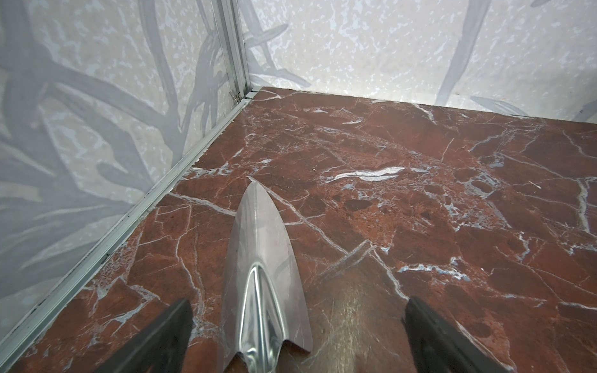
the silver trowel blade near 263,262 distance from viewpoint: 0.164 metres
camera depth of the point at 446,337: 0.069 metres
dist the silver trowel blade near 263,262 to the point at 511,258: 0.211 metres
